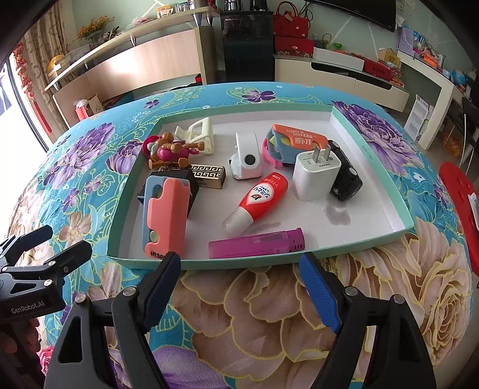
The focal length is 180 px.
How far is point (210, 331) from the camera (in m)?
0.116
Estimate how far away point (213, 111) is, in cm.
25.7
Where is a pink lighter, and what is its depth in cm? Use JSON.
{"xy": [280, 242], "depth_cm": 14.5}
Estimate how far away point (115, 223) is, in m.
0.152
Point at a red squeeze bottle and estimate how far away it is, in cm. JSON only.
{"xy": [266, 193], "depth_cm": 16.2}
